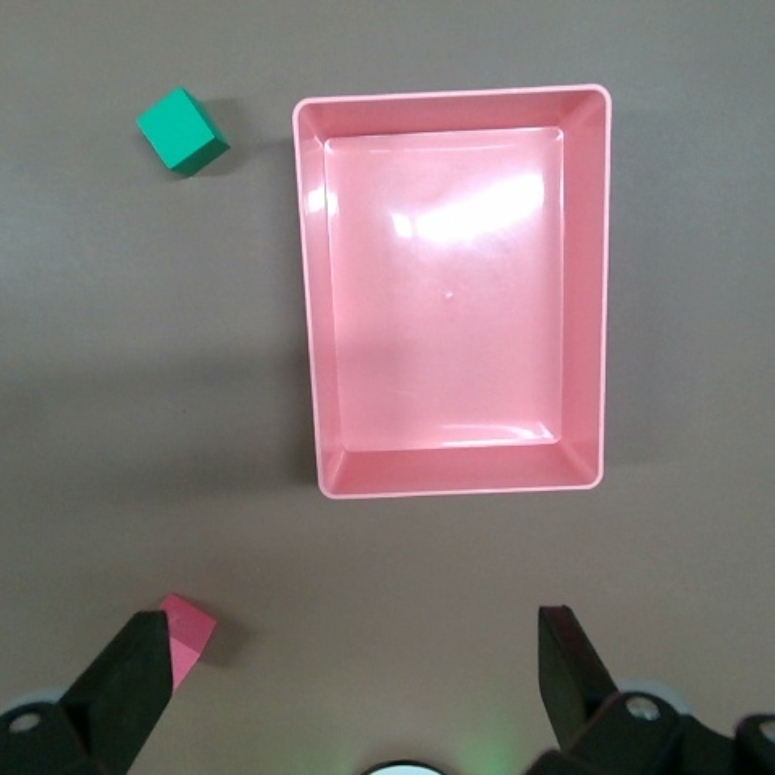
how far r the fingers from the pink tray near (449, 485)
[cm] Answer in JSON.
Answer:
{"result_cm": 38.2}
